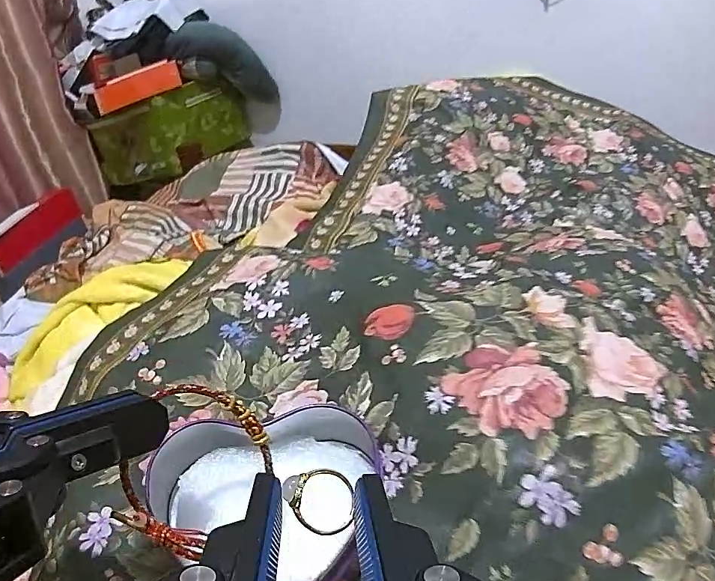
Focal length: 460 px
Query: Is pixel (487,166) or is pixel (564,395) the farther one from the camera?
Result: Pixel (487,166)
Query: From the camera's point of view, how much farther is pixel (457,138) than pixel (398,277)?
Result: Approx. 11.5 inches
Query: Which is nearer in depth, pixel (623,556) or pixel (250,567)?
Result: Pixel (250,567)
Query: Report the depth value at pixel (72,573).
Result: Approx. 6.1 inches
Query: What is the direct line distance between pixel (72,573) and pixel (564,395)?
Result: Approx. 10.0 inches
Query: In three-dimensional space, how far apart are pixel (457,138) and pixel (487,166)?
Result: Approx. 2.1 inches
